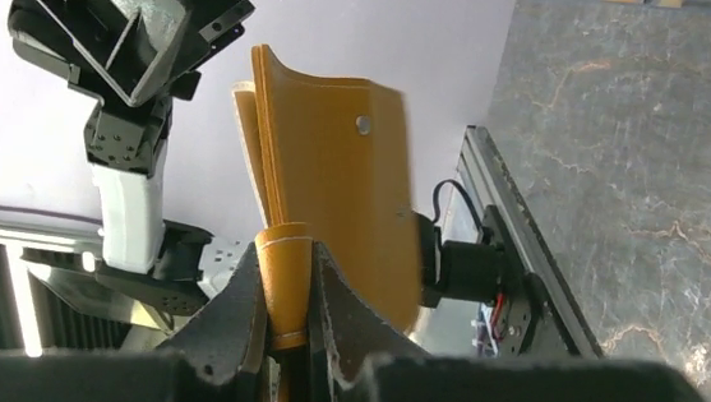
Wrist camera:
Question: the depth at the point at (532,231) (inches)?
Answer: About 22 inches from the camera.

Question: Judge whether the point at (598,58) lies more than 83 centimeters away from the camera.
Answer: no

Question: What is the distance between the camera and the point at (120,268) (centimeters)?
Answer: Its depth is about 59 centimeters.

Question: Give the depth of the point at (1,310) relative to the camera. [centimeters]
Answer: Roughly 305 centimeters from the viewpoint.

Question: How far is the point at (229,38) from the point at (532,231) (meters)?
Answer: They're about 0.36 meters apart.

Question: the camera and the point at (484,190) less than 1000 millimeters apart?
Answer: yes

